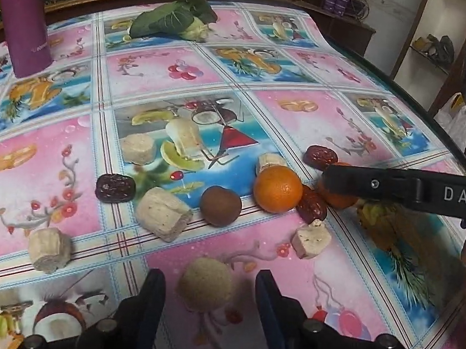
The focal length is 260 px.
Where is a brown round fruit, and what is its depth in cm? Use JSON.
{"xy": [220, 205], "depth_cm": 14.7}
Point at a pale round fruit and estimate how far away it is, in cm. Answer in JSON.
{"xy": [207, 283], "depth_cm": 12.3}
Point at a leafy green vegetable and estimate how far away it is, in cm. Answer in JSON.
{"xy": [175, 21], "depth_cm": 32.1}
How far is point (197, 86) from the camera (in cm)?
25.6
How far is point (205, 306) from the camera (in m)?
0.13
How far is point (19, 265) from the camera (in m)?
0.13
